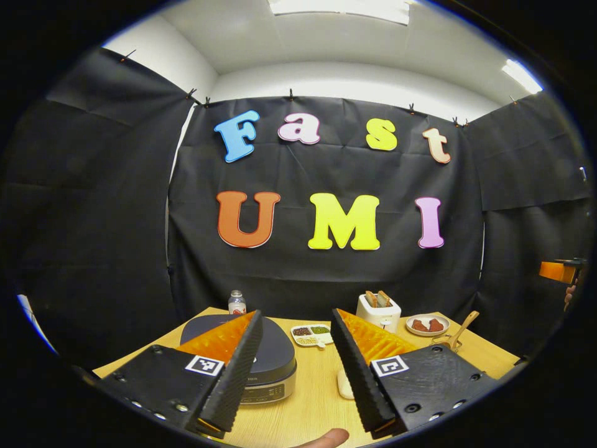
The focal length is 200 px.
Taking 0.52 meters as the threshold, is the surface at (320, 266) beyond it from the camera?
Yes
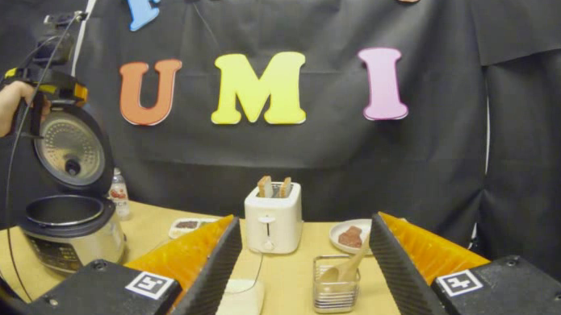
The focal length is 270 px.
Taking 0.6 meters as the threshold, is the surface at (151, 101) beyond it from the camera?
Yes
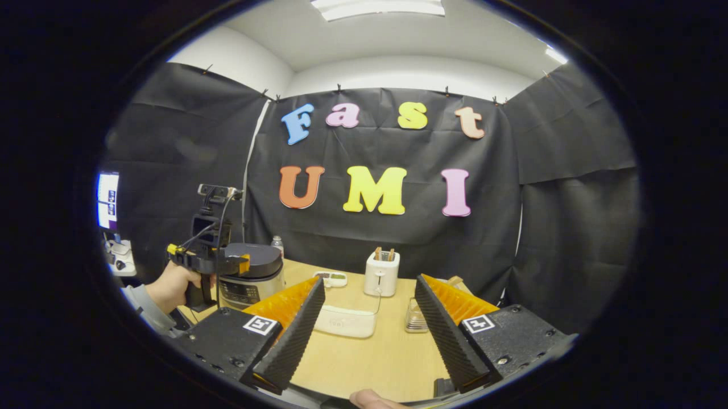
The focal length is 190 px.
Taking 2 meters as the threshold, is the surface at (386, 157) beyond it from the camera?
No
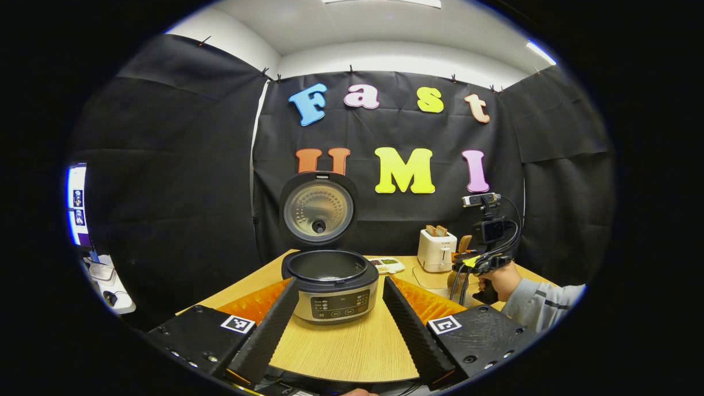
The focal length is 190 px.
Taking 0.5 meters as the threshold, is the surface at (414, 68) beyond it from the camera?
Yes
